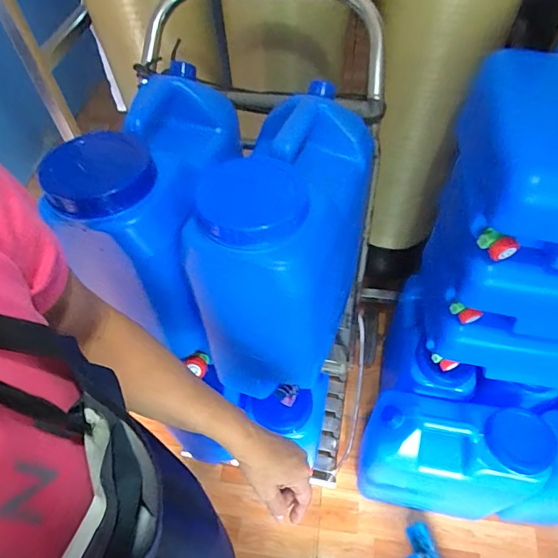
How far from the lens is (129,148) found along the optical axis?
19.17 inches

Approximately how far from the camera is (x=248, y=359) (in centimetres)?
61.0

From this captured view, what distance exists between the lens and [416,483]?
933mm

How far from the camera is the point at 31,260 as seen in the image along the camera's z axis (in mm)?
254

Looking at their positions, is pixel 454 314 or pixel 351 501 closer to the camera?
pixel 454 314

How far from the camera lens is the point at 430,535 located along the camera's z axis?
1.12 metres

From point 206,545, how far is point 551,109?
873 millimetres

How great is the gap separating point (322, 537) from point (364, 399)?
1.391 feet

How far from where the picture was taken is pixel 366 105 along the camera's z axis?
25.73 inches

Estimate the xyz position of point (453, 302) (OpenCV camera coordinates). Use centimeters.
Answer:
(31.4, 4.3, 77.3)

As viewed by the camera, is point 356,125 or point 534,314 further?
point 534,314

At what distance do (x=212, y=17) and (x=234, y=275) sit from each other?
68.1 centimetres

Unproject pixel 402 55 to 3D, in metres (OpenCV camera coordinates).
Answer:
(0.242, -0.438, 0.841)

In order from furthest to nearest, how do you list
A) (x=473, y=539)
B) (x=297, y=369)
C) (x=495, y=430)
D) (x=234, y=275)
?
(x=473, y=539) → (x=495, y=430) → (x=297, y=369) → (x=234, y=275)

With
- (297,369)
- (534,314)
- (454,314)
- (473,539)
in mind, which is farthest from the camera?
(473,539)

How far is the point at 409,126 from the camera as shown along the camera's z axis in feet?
3.07

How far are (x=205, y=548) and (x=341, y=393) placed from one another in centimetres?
81.4

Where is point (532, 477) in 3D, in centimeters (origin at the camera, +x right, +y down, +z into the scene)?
(48.0, 37.5, 81.3)

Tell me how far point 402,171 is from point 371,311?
22.65 inches

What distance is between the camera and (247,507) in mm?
1189

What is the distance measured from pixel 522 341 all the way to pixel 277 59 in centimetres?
73.1

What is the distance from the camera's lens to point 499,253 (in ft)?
2.05

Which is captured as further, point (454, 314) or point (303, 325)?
point (454, 314)
